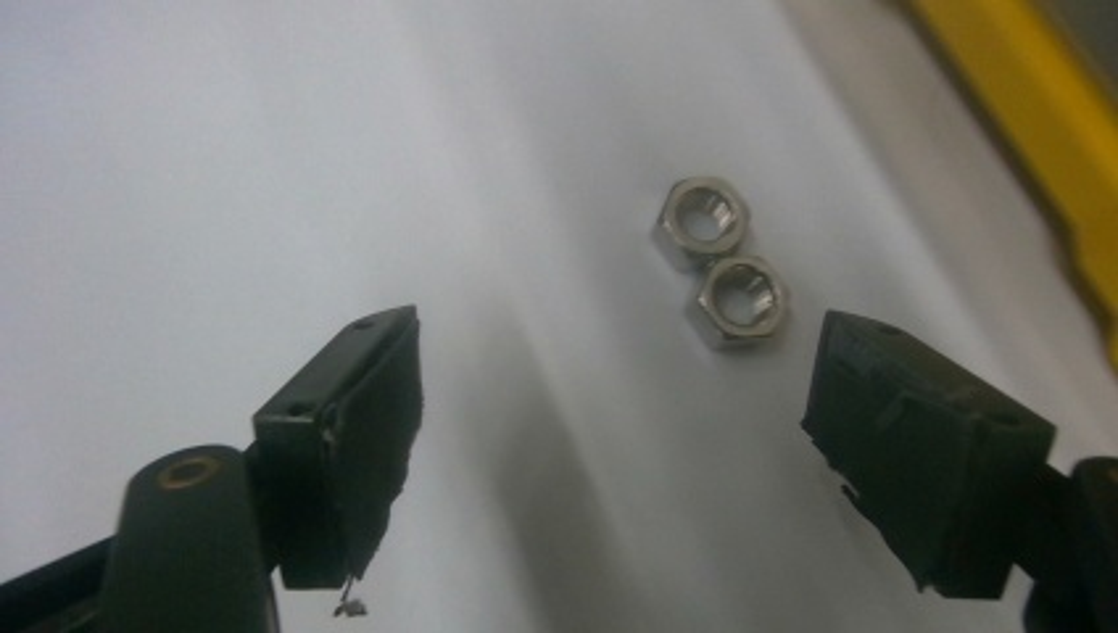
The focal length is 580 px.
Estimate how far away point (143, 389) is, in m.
0.138
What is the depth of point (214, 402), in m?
0.138
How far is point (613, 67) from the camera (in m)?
0.162
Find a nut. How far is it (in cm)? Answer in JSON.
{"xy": [705, 217], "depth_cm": 14.9}
